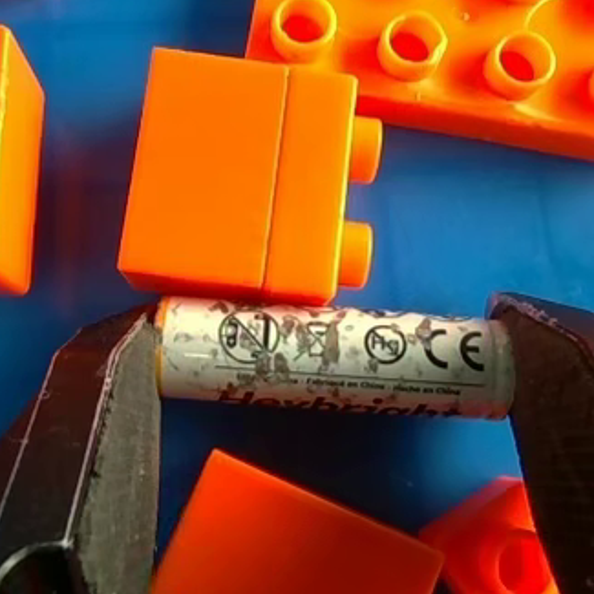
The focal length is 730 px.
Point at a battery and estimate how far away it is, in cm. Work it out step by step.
Pixel: (331, 359)
Edges: (158, 347), (510, 368)
Size in pixels = sqrt((510 - 158)^2 + (368 - 347)^2) = 353 px
Actual size ≈ 4.7 cm
Depth = focal length * actual size / size in pixels = 730 * 4.7 / 353 = 9.7 cm
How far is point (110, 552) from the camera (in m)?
0.068
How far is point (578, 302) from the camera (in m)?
0.111
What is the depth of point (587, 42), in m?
0.108
